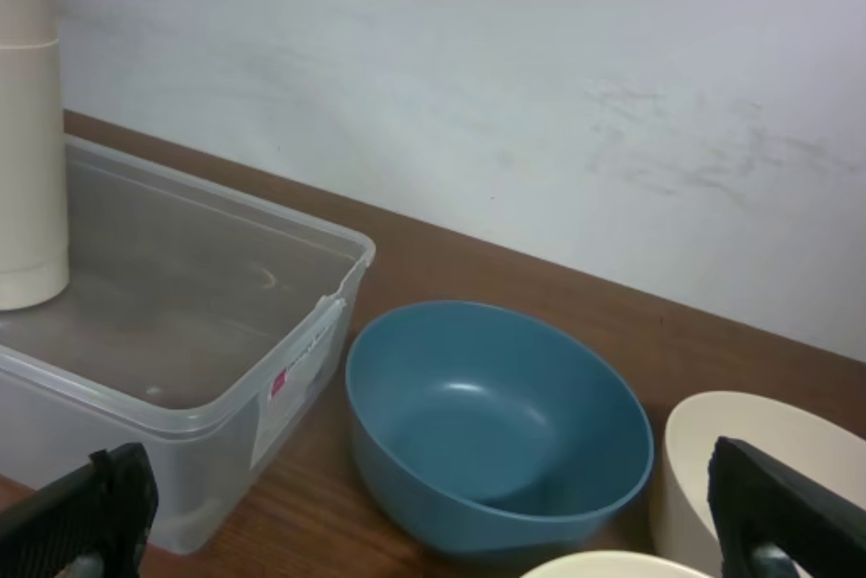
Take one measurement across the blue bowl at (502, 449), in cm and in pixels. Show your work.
Actual size: about 15.8 cm
Opposite edges: (352, 431), (649, 431)
Apparent size = 649 - 352 = 297 px
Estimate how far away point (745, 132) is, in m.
0.53
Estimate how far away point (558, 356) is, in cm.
35.8
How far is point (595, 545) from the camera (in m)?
0.30
